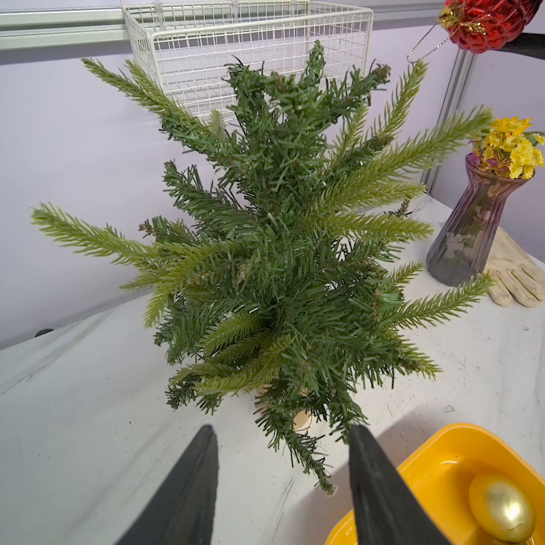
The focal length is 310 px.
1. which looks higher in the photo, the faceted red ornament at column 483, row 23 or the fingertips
the faceted red ornament at column 483, row 23
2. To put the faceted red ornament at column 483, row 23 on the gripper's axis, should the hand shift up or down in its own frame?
up
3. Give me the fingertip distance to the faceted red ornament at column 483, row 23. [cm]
25.5 cm
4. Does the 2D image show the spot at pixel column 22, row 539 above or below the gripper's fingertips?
below
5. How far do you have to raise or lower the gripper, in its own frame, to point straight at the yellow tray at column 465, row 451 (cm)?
25.7 cm down
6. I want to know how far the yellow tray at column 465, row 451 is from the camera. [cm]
36.2 cm
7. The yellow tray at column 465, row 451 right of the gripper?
yes
